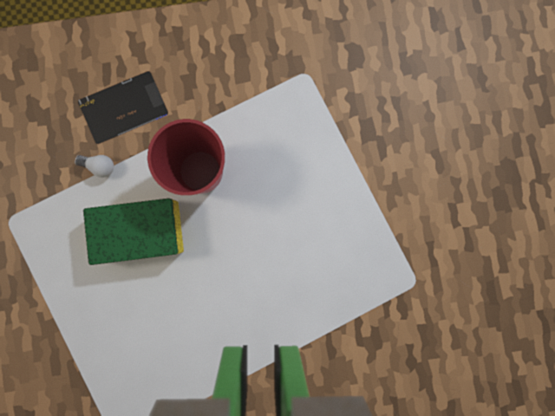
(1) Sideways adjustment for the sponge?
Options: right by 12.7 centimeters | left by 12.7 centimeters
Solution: left by 12.7 centimeters
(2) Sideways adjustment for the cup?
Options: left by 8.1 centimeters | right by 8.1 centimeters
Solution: left by 8.1 centimeters
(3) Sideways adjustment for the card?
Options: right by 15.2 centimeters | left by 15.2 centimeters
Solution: left by 15.2 centimeters
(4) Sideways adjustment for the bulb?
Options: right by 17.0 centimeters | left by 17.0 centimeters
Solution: left by 17.0 centimeters
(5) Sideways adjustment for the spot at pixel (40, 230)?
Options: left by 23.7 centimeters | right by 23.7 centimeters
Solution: left by 23.7 centimeters
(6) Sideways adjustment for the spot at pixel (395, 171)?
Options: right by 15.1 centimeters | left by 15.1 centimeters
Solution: right by 15.1 centimeters
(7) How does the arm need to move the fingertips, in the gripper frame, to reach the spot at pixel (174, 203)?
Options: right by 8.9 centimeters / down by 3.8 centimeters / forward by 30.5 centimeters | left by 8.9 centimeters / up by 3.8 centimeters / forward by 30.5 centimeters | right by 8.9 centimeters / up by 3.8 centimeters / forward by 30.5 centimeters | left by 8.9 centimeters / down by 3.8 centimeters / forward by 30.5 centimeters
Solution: left by 8.9 centimeters / up by 3.8 centimeters / forward by 30.5 centimeters
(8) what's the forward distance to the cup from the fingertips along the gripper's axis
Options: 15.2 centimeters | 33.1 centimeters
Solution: 33.1 centimeters
